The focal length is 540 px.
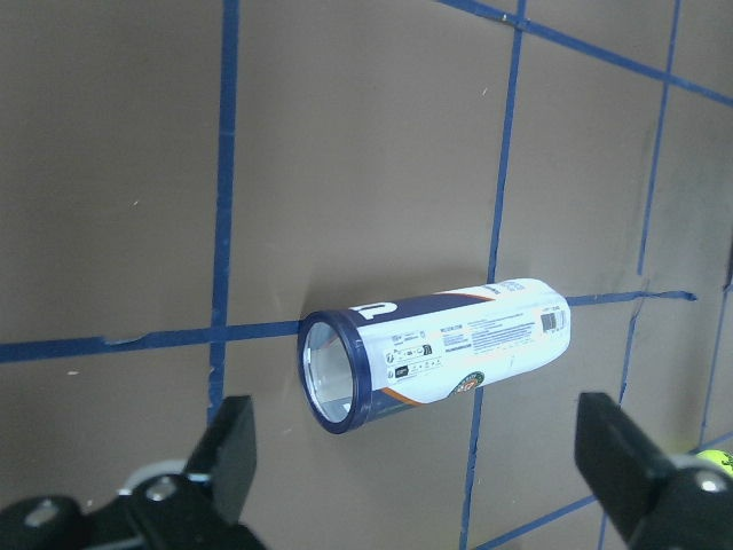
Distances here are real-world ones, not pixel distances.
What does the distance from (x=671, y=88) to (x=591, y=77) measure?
148mm

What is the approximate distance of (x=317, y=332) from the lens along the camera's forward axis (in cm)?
35.0

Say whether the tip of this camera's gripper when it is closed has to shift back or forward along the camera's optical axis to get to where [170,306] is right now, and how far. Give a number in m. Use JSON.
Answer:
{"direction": "forward", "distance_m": 0.155}

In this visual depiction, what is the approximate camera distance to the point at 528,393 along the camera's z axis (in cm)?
52.3

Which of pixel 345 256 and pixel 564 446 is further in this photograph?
pixel 564 446

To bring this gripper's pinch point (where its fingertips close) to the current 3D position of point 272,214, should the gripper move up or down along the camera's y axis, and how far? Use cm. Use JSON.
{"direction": "up", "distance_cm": 7.6}

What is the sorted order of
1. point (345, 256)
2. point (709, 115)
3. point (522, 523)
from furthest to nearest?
point (709, 115)
point (522, 523)
point (345, 256)

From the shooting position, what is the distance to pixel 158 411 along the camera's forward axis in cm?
31.9

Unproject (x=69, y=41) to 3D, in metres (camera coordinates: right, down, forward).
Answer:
(-0.153, -0.115, 0.266)

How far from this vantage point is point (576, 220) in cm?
52.5

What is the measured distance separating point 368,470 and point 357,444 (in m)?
0.03

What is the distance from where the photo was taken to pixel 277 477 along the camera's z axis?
374mm

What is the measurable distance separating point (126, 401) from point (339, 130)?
21.4 cm

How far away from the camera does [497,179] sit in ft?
1.49

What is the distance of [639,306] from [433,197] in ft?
1.13

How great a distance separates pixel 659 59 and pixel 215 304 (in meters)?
0.52

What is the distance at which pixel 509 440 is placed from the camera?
1.694 feet

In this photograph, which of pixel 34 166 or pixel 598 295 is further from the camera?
pixel 598 295

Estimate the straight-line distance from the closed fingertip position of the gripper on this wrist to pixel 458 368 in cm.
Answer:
19.7

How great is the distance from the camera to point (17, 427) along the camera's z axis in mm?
278

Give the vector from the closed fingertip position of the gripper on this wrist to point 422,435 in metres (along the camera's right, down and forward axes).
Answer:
(0.027, 0.098, 0.289)

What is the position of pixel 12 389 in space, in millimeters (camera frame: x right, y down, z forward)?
(-187, 60, 274)

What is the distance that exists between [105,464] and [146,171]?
16.9 centimetres

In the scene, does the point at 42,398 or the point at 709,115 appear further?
the point at 709,115

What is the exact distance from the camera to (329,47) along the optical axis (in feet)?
1.14

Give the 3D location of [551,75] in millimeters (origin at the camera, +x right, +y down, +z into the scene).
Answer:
(154, -174, 471)

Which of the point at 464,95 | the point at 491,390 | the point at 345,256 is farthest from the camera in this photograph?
the point at 491,390
